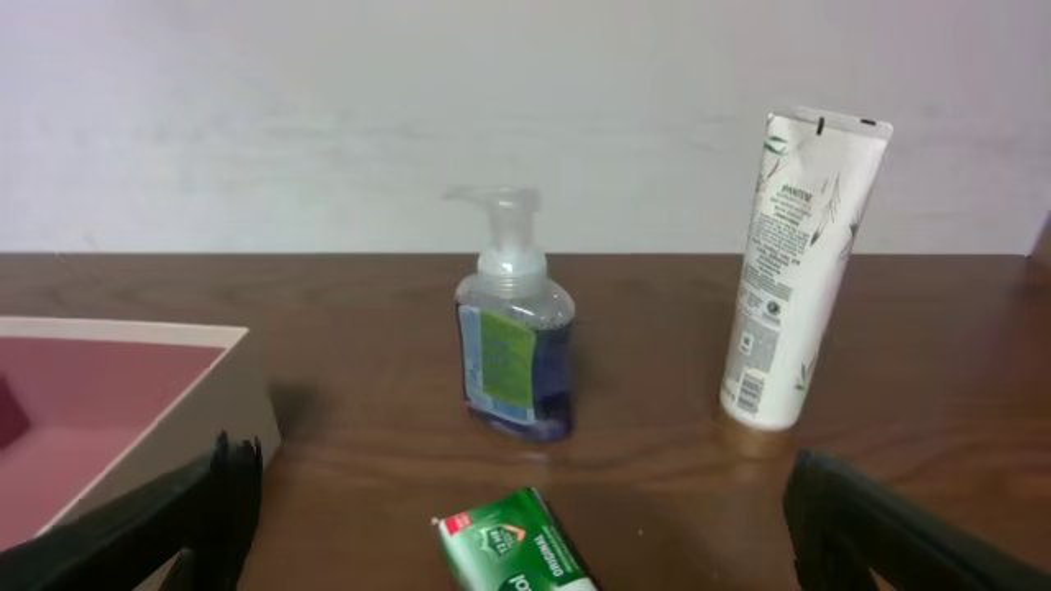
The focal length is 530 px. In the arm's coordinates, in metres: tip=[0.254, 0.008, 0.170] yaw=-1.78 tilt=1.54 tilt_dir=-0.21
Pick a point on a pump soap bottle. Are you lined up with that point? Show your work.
Pump soap bottle: at (516, 311)
Where the gripper would land, going straight down: below the image
Error right in the image ~ -0.008 m
Error up in the image ~ 0.203 m
Image right, in the arm's axes = (cos(yaw), sin(yaw)) = (cos(-1.78), sin(-1.78)) = (-0.208, -0.978)
Image up, in the arm's axes = (-sin(yaw), cos(yaw)) = (0.978, -0.208)
Move = error right * image right + error up * image up = -0.008 * (-0.208, -0.978) + 0.203 * (0.978, -0.208) = (0.200, -0.034) m
Goal = tip + move = (0.254, 0.008) + (0.200, -0.034) = (0.454, -0.026) m
Length of the move = sqrt(0.200**2 + (-0.034)**2) = 0.203 m
Lined up (within 0.02 m)? 0.203 >= 0.02, so no
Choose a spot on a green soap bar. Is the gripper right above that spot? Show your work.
Green soap bar: at (509, 552)
Where the gripper would land, going straight down: below the image
Error right in the image ~ -0.015 m
Error up in the image ~ 0.100 m
Image right, in the arm's axes = (cos(yaw), sin(yaw)) = (cos(-1.78), sin(-1.78)) = (-0.208, -0.978)
Image up, in the arm's axes = (-sin(yaw), cos(yaw)) = (0.978, -0.208)
Move = error right * image right + error up * image up = -0.015 * (-0.208, -0.978) + 0.100 * (0.978, -0.208) = (0.101, -0.006) m
Goal = tip + move = (0.254, 0.008) + (0.101, -0.006) = (0.355, 0.002) m
Length of the move = sqrt(0.101**2 + (-0.006)**2) = 0.101 m
Lined up (within 0.02 m)? 0.101 >= 0.02, so no
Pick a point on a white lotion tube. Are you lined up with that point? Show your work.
White lotion tube: at (823, 146)
Where the gripper would land, going straight down: below the image
Error right in the image ~ 0.146 m
Error up in the image ~ 0.190 m
Image right, in the arm's axes = (cos(yaw), sin(yaw)) = (cos(-1.78), sin(-1.78)) = (-0.208, -0.978)
Image up, in the arm's axes = (-sin(yaw), cos(yaw)) = (0.978, -0.208)
Move = error right * image right + error up * image up = 0.146 * (-0.208, -0.978) + 0.190 * (0.978, -0.208) = (0.155, -0.182) m
Goal = tip + move = (0.254, 0.008) + (0.155, -0.182) = (0.409, -0.174) m
Length of the move = sqrt(0.155**2 + (-0.182)**2) = 0.239 m
Lined up (within 0.02 m)? 0.239 >= 0.02, so no
